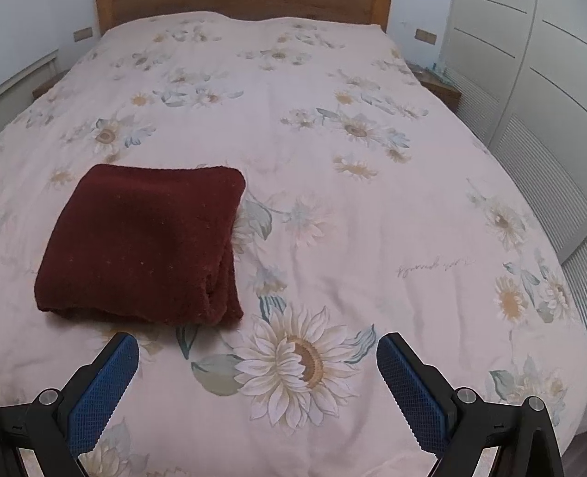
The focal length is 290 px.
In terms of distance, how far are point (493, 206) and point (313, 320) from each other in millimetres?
481

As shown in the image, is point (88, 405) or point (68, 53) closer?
point (88, 405)

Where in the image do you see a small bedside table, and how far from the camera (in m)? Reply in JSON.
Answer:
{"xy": [437, 83], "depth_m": 1.491}

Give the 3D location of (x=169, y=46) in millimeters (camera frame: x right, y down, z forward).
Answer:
(-496, -830, 934)

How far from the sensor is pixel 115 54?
0.93m

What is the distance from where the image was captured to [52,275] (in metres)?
0.23

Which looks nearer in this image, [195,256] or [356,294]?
[195,256]

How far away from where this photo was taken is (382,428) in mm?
244

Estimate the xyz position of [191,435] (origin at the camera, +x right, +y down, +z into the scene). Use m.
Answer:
(-0.097, 0.198, 0.223)

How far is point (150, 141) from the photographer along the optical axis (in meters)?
0.51

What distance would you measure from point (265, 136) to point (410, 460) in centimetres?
57.7

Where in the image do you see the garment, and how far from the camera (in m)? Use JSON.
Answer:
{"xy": [146, 245], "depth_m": 0.273}

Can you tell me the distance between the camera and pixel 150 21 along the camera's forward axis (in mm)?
1109

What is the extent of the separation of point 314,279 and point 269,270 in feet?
0.19

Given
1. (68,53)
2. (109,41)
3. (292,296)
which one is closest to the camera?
(292,296)

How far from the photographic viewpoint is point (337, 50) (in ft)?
3.52

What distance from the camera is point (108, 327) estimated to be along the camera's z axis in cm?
27.4

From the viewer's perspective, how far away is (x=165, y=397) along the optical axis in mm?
243

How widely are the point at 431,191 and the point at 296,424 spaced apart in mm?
456
